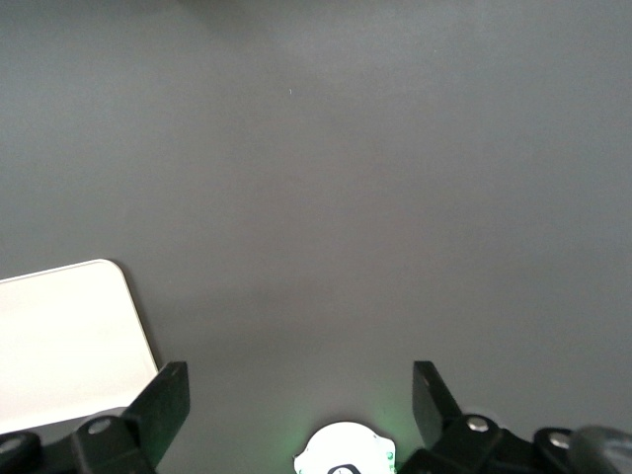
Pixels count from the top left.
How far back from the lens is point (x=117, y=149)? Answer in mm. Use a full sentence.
The depth of point (x=117, y=149) is 570 millimeters.
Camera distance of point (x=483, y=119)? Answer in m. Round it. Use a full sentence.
Point (x=483, y=119) has a depth from the camera of 0.58 meters.
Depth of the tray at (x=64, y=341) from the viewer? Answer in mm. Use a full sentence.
In camera coordinates, the tray at (x=64, y=341) has a depth of 633 millimeters.
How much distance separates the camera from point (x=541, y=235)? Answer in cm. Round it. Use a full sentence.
Point (x=541, y=235) lies at roughly 63 centimeters from the camera.
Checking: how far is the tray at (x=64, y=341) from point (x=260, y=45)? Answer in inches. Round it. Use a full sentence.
The estimated distance from point (x=260, y=45) to the tray at (x=64, y=341) is 23 inches.
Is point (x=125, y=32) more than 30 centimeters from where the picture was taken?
yes
